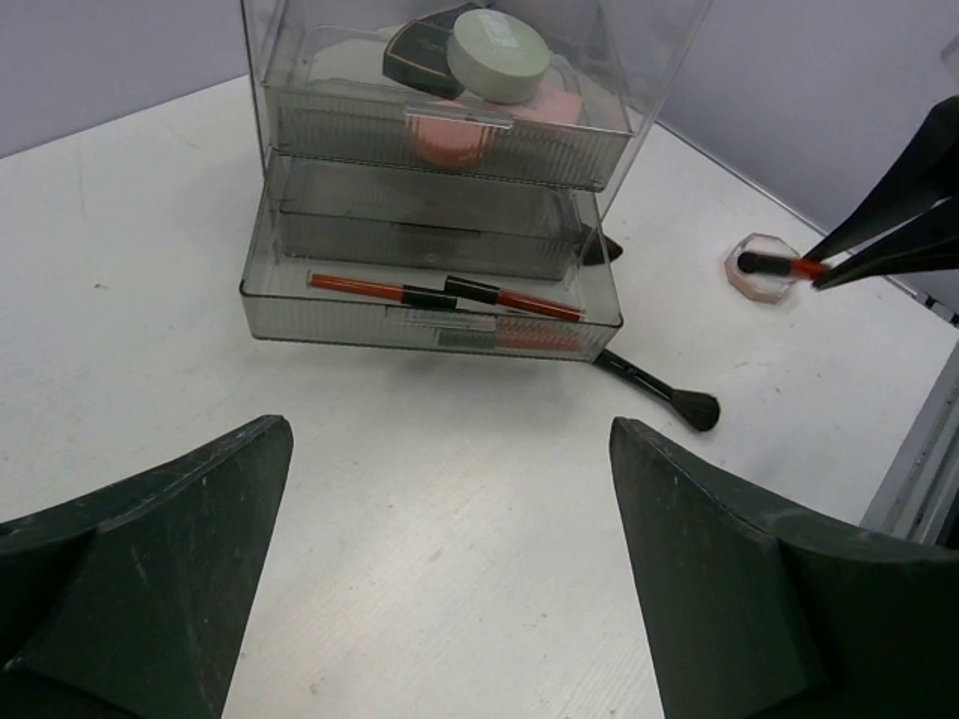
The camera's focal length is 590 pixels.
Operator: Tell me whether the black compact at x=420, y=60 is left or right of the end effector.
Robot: left
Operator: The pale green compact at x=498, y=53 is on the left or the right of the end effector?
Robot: right
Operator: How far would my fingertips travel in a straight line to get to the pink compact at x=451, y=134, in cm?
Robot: 29.3
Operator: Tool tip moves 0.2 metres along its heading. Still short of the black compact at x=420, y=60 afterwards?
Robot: yes
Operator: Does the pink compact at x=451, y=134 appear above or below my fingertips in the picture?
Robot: above
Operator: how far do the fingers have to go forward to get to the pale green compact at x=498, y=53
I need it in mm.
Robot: 364
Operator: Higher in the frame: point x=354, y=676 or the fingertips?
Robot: the fingertips
